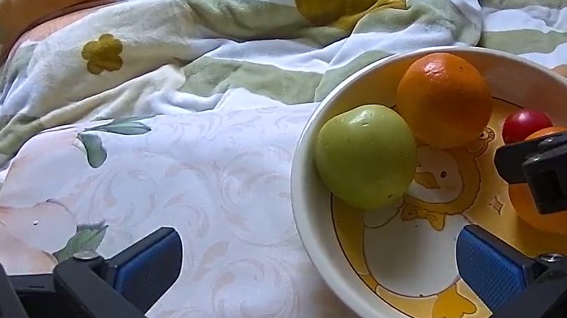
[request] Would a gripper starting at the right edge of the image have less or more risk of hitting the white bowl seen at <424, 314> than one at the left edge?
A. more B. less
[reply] A. more
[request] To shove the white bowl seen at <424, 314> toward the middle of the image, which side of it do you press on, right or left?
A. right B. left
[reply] A. right
